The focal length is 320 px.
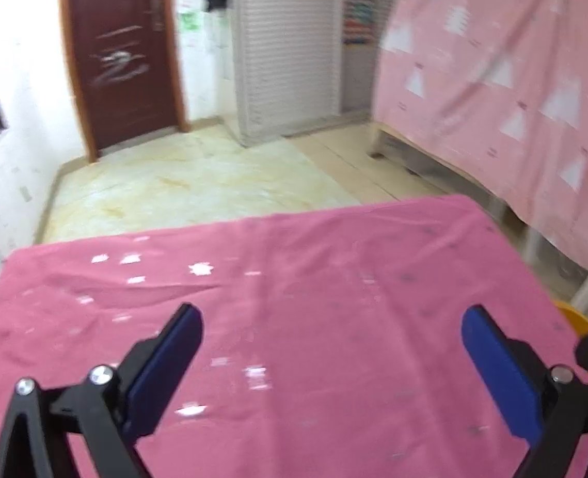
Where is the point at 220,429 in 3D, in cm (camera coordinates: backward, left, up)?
(-17.1, 4.9, -11.9)

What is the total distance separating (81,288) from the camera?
10.08 inches

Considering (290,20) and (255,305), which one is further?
(290,20)

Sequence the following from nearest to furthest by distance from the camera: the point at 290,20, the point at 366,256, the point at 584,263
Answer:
the point at 366,256 → the point at 584,263 → the point at 290,20

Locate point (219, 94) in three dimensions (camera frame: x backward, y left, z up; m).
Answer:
(-2.265, 0.610, 1.114)

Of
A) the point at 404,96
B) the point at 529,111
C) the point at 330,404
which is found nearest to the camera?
the point at 330,404

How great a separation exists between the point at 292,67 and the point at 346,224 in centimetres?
198.4

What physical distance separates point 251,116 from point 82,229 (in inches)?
51.73

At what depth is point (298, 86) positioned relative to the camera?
2043 millimetres

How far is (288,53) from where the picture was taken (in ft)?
6.079

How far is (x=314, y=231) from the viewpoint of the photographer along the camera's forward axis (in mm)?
303

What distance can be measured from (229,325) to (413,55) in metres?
1.692

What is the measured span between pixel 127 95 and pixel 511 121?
2546mm

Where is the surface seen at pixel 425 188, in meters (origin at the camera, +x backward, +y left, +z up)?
(-1.702, -0.748, 0.290)

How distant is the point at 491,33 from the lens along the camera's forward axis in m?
0.998

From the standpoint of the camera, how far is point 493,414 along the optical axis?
0.157 m

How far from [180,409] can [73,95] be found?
257.2 cm

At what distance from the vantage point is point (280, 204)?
5.386 ft

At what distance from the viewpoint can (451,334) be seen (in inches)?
8.30

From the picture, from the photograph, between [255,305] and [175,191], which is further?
[175,191]

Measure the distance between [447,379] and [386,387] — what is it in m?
0.044

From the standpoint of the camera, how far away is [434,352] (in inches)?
7.96
